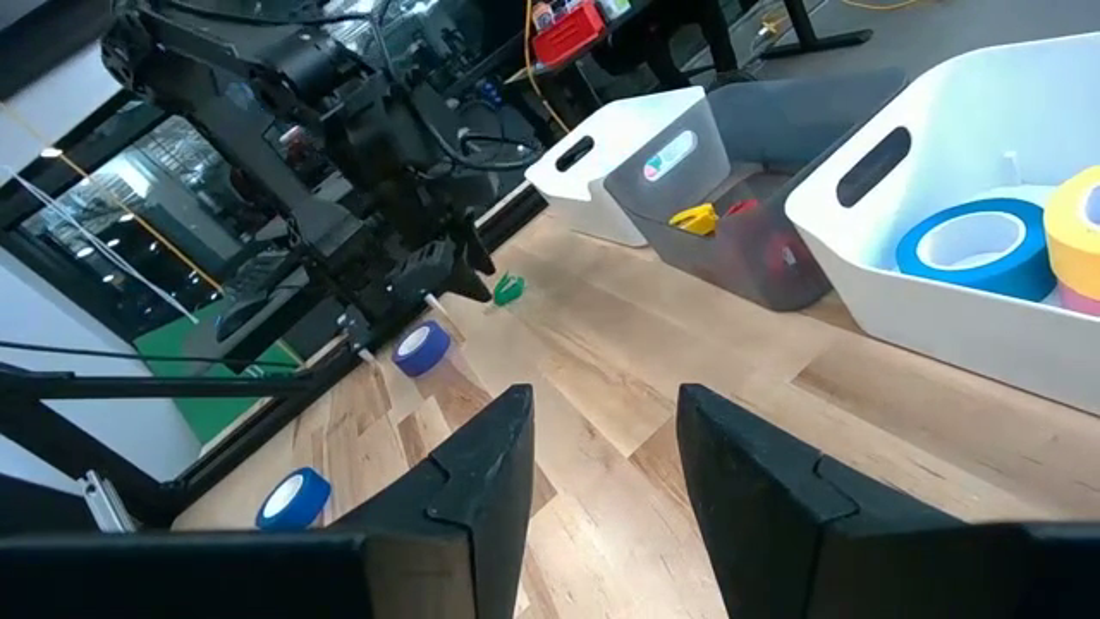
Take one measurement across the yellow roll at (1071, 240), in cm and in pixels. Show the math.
Real size ≈ 4.3 cm
Opposite edges: (1071, 179), (1071, 288)
Size in pixels = 288 − 179 = 109 px
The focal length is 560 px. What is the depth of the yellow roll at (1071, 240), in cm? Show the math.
Distance = focal length × real size / size in pixels = 560 × 4.3 / 109 = 22.1 cm
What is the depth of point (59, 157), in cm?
301.3
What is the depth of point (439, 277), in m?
0.48
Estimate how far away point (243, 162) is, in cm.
60.4
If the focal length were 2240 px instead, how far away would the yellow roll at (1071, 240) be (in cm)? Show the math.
Distance = focal length × real size / size in pixels = 2240 × 4.3 / 109 = 88.4 cm
